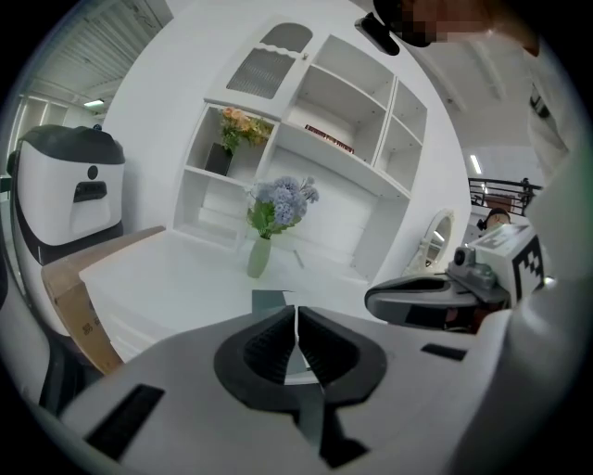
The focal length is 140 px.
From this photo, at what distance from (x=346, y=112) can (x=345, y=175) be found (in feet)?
1.160

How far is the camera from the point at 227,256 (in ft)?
1.521

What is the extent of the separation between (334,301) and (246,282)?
11.60 inches

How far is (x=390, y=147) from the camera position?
2.230 feet

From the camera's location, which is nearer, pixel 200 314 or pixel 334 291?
pixel 200 314

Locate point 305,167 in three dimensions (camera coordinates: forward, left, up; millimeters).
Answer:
(699, -58, 377)

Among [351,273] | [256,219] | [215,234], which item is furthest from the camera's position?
[351,273]

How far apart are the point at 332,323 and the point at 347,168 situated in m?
0.693

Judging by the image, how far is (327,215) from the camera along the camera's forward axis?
2.612 feet

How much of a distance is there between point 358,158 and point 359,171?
0.327 ft

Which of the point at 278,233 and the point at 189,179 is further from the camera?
the point at 189,179

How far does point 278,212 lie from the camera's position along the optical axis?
27.4 cm

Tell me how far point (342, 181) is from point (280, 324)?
0.825 metres

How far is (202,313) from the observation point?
222 mm

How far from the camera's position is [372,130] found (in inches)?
20.91

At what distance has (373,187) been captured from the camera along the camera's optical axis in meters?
0.702

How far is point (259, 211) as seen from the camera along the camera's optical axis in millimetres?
339

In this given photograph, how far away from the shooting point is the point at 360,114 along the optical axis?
0.542 m

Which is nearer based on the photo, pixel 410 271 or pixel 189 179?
pixel 189 179

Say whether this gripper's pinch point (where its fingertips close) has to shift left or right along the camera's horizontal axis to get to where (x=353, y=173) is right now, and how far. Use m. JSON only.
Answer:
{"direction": "right", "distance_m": 0.287}

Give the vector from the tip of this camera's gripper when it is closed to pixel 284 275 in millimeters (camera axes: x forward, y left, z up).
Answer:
(392, 43, -83)

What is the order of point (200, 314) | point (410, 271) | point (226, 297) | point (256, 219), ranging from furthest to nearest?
point (410, 271)
point (256, 219)
point (226, 297)
point (200, 314)

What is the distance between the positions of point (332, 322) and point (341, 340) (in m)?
0.019

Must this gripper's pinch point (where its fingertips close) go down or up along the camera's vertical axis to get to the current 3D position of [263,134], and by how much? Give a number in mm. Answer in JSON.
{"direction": "up", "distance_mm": 416}

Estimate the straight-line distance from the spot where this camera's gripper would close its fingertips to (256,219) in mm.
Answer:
296

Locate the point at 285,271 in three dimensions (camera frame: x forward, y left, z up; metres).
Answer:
(0.531, 0.033, -0.129)

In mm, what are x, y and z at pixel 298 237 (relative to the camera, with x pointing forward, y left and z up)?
(801, -25, 0)
